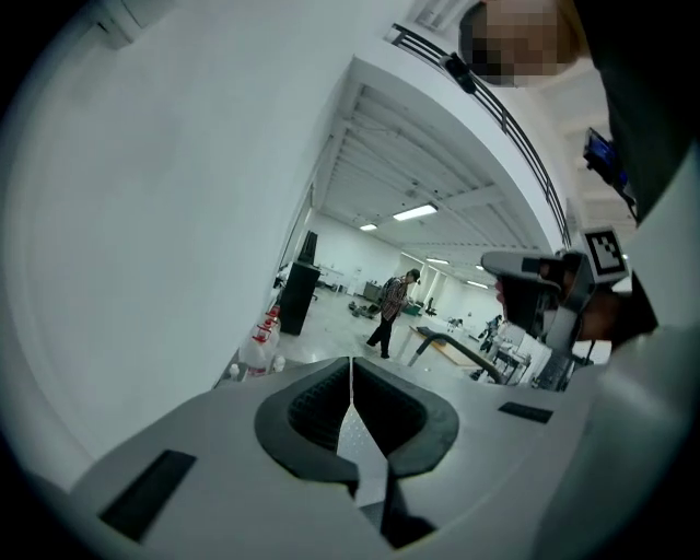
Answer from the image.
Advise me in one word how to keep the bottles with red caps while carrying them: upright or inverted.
Upright
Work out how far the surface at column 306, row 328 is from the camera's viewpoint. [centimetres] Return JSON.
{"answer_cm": 270}
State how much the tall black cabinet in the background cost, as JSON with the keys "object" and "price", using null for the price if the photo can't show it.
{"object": "tall black cabinet", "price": null}
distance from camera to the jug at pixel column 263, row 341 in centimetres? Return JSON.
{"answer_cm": 122}
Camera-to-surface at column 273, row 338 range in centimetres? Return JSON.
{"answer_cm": 143}
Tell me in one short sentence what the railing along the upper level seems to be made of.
It seems to be made of dark-painted metal.
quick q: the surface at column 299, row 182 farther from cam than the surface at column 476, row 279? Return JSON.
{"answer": false}
